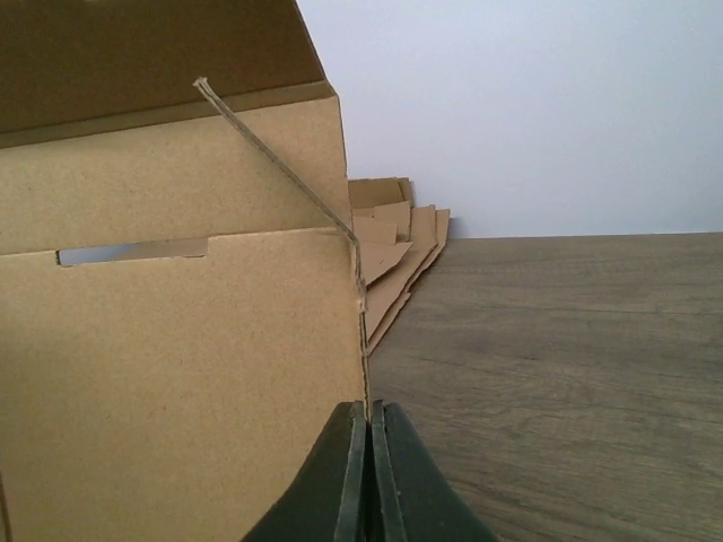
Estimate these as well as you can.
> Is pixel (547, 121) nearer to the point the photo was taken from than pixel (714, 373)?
Nope.
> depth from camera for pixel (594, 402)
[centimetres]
Roughly 29 cm.
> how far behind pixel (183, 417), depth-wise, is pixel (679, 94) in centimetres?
Roughly 31 cm.
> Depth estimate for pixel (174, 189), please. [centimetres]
Roughly 13 cm.
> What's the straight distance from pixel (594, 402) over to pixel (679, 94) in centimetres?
Roughly 36 cm.
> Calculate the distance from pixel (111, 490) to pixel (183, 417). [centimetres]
Roughly 4 cm.
